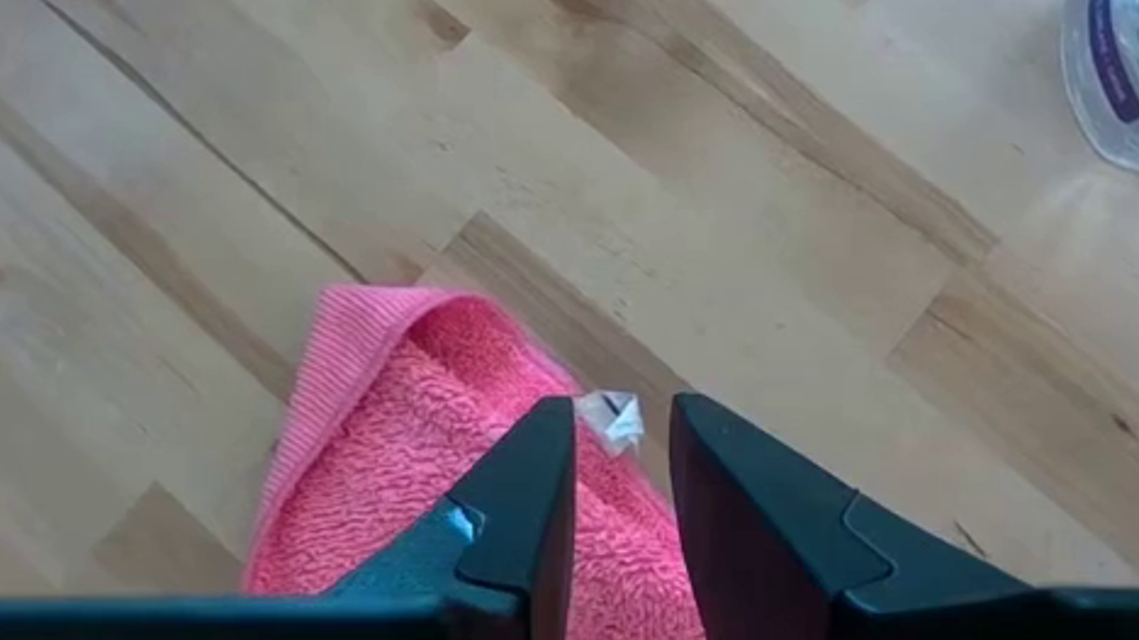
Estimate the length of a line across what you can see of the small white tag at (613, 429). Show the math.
True size ~ 1.9 cm
Edges: (603, 390), (620, 451)
Apparent size = sqrt((620 - 603)**2 + (451 - 390)**2) = 63 px
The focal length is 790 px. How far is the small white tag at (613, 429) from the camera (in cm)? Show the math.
Depth = focal length * true size / apparent size = 790 * 1.9 / 63 = 23.8 cm
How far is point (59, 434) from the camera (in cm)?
25.2
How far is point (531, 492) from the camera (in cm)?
7.6
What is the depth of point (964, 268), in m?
0.25
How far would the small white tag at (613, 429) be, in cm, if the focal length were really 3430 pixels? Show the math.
Depth = focal length * true size / apparent size = 3430 * 1.9 / 63 = 103.4 cm
